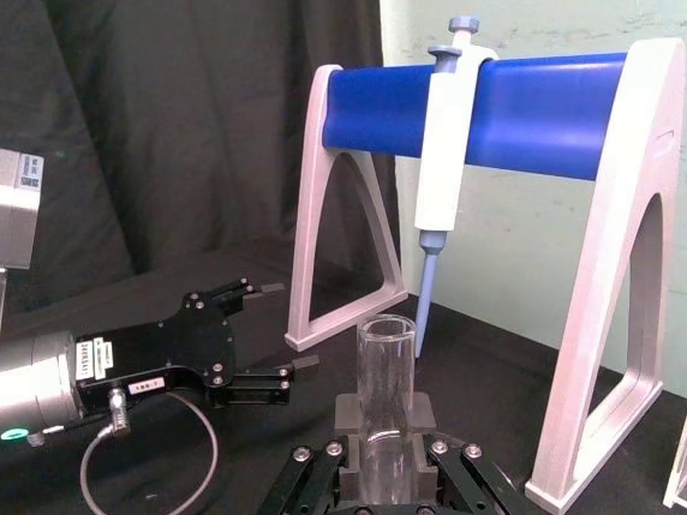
Find the distance between pixel 219,221 and the camera.
=> 77.6 centimetres.
closer to camera: pixel 623,223 or pixel 159,490?
=> Pixel 623,223.
How far away from the viewer does pixel 260,348 sit?
=> 51.2 centimetres.
Which of pixel 54,465 or pixel 267,365 is the shorter distance from the camera?
=> Pixel 54,465.
How far are pixel 260,348 and pixel 623,223 from each other?
=> 37.6 centimetres.
Estimate depth: pixel 267,359.
=> 49.2 centimetres.
